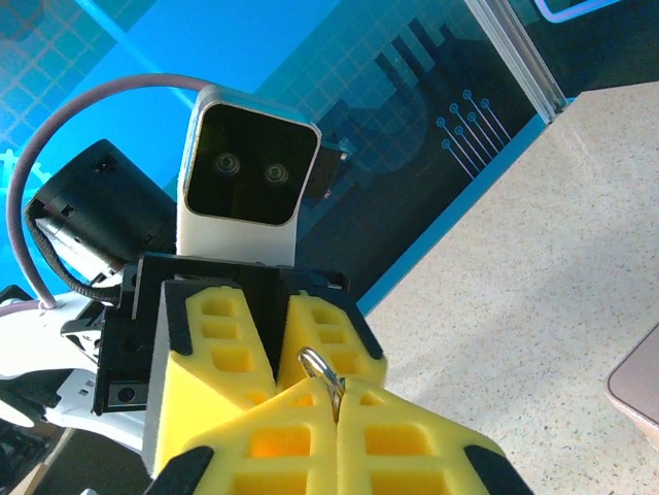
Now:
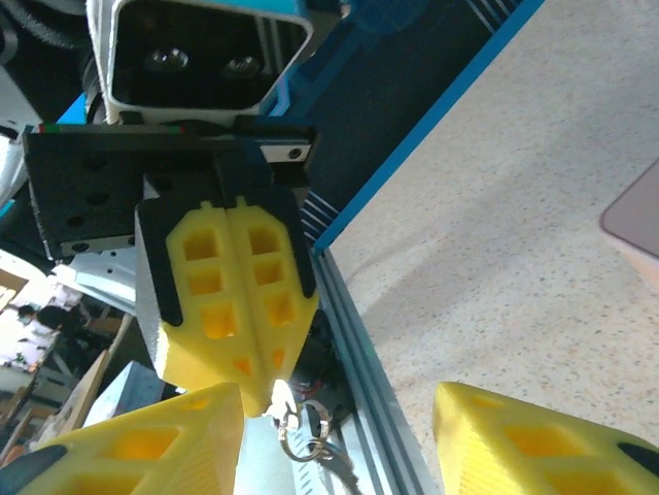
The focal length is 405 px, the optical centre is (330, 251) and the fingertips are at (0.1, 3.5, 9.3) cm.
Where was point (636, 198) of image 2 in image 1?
[639, 367]
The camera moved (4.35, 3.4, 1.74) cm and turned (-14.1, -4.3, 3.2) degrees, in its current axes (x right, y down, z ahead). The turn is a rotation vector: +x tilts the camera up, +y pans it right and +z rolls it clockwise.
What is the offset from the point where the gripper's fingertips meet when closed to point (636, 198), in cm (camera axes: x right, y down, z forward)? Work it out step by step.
In image 1: (639, 367)
Lens distortion: small
With the camera's turn undone = (639, 367) rotated by (14.1, 4.3, -3.2) degrees = (681, 250)
Parallax in y = 250 - 198 = 52 px
Pixels from centre = 250 - 251 = -1 px
Depth = (focal length · move down - pixels from centre · move ahead) / parallax = (405 · 3.4 - (-1) · 1.74) / 52 = (1377 - (-1.74)) / 52 = 1378.74 / 52 = 26.5 cm
Right of the camera ≈ 20.3 cm
Down from the camera ≈ -3.5 cm
From the fingertips = (right, down, depth) - fingertips = (20.3, -3.5, 26.5) - (0.1, 3.5, 9.3) = (20.2, -7.0, 17.2) cm
Would closing now pinch that exact spot? no
